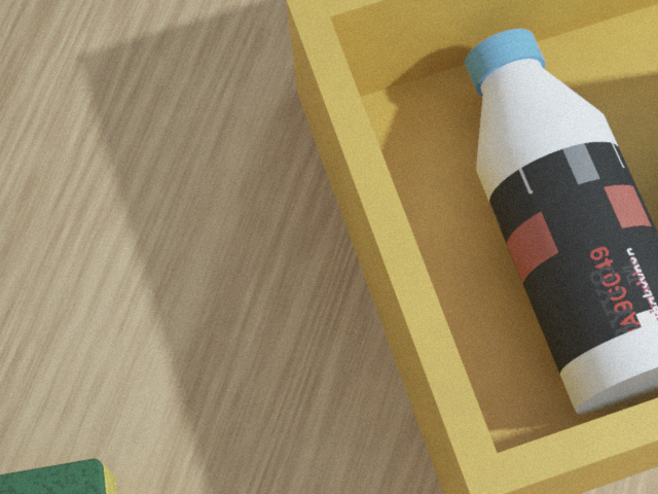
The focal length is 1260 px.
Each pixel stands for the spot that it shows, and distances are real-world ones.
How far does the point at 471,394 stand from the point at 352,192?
0.091 meters

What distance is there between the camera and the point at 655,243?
46.4cm

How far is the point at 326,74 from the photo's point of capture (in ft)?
1.523

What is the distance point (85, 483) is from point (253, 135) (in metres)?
0.166

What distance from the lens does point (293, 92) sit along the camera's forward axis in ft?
1.792

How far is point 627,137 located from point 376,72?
0.359 feet

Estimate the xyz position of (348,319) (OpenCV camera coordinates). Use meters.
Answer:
(0.008, 0.029, 0.509)

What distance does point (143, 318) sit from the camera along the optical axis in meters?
0.512

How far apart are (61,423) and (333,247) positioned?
13.0cm

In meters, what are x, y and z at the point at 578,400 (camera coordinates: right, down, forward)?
(0.091, 0.056, 0.458)

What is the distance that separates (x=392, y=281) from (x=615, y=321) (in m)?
0.082

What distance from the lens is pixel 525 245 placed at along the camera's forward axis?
472mm

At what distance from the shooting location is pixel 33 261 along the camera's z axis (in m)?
0.522

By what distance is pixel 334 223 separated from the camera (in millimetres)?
524

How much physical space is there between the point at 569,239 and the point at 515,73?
3.00 inches

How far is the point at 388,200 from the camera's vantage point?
0.446m

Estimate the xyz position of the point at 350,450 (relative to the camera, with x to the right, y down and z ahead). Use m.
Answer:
(0.008, 0.079, 0.490)

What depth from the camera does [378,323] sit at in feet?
1.667
